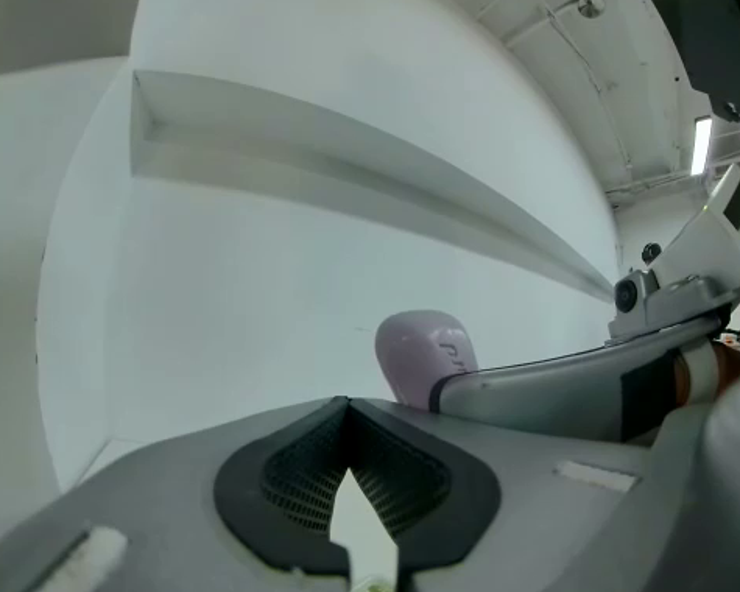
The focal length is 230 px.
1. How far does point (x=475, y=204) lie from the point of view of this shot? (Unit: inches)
Point (x=475, y=204) sits about 29.4 inches away.
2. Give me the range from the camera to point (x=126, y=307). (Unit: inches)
Estimated at 12.1 inches.
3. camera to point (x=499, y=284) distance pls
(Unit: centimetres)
Point (x=499, y=284) sits about 88.1 centimetres away.
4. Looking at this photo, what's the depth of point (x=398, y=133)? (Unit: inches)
Close to 17.8 inches.
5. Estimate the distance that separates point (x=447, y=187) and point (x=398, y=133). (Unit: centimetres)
My estimate is 26.7 centimetres.
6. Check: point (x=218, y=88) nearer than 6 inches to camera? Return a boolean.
False
